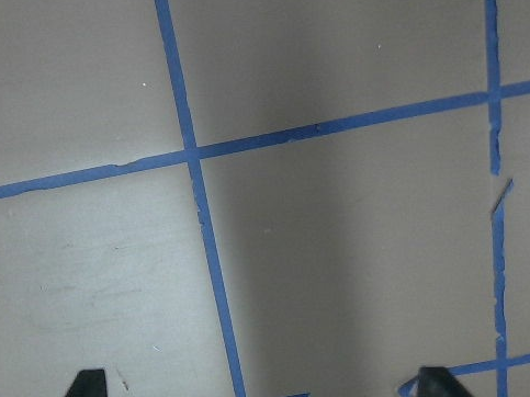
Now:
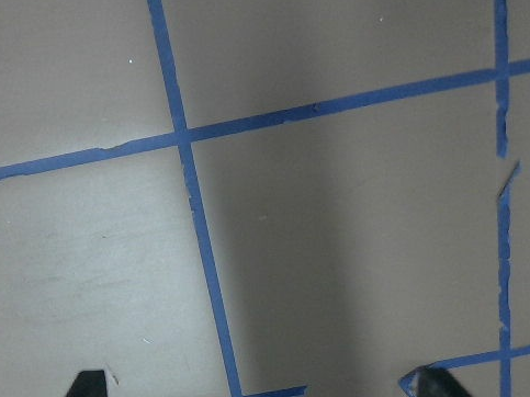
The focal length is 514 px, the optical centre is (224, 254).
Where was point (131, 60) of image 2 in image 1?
[144, 83]
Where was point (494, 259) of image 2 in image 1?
[489, 271]
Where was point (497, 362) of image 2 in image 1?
[494, 371]
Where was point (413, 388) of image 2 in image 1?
[412, 396]
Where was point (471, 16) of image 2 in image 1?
[464, 43]
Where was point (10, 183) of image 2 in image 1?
[29, 197]
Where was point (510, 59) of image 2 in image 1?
[502, 83]
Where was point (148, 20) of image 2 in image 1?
[161, 45]
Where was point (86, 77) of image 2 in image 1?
[102, 98]
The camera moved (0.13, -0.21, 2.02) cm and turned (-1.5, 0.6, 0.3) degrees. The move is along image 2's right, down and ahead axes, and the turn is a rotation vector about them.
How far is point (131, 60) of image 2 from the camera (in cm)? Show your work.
Same point in image 1: (144, 83)
Lens distortion: small
Corrected for the turn = (144, 83) rotated by (1.5, -0.6, -0.3) degrees = (137, 68)
Disparity in y = 68 - 60 = 8 px, too small to triangulate
Depth ≈ 36.3 cm
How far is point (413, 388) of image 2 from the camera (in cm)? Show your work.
Same point in image 1: (412, 396)
Lens distortion: small
Corrected for the turn = (412, 396) rotated by (1.5, -0.6, -0.3) degrees = (405, 380)
Disparity in x = 405 - 413 = -8 px, too small to triangulate
Depth ≈ 45.4 cm
